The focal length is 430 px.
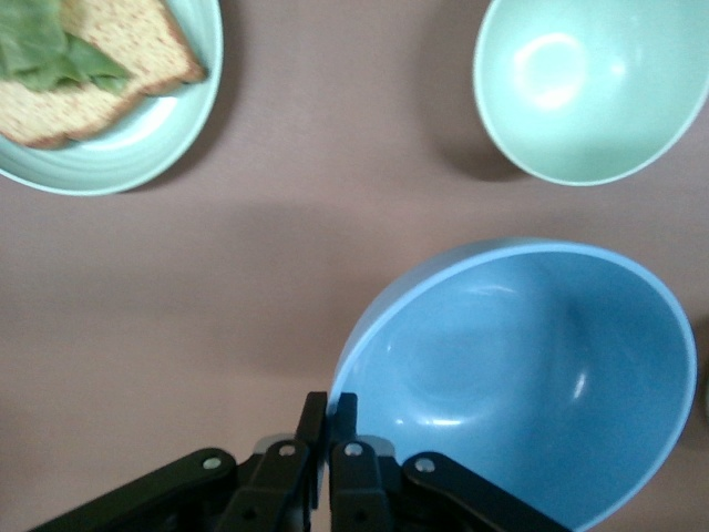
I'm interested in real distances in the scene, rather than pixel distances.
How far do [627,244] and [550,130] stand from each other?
0.112 m

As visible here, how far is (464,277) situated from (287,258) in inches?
6.75

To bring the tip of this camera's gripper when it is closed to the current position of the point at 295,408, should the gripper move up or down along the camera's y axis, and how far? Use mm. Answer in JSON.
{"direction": "down", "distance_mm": 53}

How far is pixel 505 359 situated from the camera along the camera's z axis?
0.654 ft

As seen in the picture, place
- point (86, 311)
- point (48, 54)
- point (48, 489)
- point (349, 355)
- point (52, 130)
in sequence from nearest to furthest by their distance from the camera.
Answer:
1. point (349, 355)
2. point (48, 54)
3. point (52, 130)
4. point (86, 311)
5. point (48, 489)

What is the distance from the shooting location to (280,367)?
1.140 ft

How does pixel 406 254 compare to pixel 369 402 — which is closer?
pixel 369 402

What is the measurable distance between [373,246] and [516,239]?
0.183 m

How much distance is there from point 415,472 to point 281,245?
23.4 centimetres

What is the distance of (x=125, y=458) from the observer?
371 millimetres

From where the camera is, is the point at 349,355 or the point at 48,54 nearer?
the point at 349,355

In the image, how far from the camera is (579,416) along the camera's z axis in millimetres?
188

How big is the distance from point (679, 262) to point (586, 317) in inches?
8.37

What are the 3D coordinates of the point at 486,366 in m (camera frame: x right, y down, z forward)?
(0.060, 0.045, 0.200)

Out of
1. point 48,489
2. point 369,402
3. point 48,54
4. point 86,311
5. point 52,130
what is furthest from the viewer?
point 48,489

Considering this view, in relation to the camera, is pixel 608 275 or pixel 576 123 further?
pixel 576 123

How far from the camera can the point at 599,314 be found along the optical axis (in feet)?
0.568

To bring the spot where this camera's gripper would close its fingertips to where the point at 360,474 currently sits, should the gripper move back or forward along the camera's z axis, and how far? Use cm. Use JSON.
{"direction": "back", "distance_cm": 6.0}

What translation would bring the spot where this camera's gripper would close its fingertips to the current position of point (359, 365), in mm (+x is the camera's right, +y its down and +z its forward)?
(11, -22, 18)

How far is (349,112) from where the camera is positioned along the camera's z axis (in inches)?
11.56

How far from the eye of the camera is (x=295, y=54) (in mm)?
283

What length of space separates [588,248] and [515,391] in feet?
0.308

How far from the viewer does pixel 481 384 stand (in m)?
0.203

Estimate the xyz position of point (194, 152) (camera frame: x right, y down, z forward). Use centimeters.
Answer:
(-11.5, -8.3, 30.0)

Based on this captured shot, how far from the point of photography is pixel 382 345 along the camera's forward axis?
0.190m

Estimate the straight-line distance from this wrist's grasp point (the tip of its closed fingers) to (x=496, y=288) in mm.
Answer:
91

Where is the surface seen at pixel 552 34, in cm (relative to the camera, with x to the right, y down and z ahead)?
(12.4, -15.1, 27.2)
